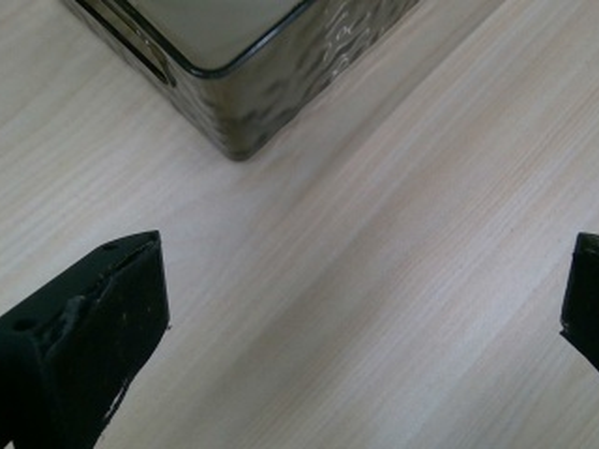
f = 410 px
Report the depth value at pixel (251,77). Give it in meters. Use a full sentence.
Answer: Relative to the camera, pixel (251,77) sits at a depth of 0.147 meters.
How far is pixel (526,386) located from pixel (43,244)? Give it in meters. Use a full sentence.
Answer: Pixel (526,386) and pixel (43,244) sit about 0.238 meters from each other.
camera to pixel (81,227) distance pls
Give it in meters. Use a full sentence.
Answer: The z-distance from the camera to pixel (81,227) is 0.202 meters.
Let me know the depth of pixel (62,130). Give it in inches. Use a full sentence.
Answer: Pixel (62,130) sits 8.4 inches from the camera.
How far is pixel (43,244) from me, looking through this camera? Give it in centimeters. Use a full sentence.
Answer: Pixel (43,244) has a depth from the camera of 20.1 centimeters.
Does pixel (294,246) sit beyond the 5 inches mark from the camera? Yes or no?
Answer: Yes
